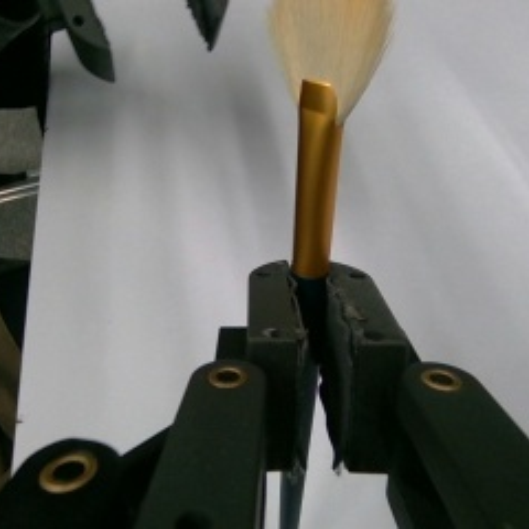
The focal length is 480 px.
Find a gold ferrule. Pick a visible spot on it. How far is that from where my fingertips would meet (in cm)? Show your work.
Where the fingertips would meet: at (295, 292), depth: about 11.2 cm
Gold ferrule: at (320, 131), depth: about 8.3 cm
Ahead = object depth - fingertip depth = 8.3 - 11.2 = -2.9 cm
Right of the fingertips: about 0.2 cm
Down from the fingertips: about -3.0 cm
Distance = sqrt(ahead^2 + right^2 + down^2) = sqrt((-2.9)^2 + 0.2^2 + (-3.0)^2) = 4.2 cm
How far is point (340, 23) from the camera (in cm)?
7.7
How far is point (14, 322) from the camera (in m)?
0.36
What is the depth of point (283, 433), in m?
0.08
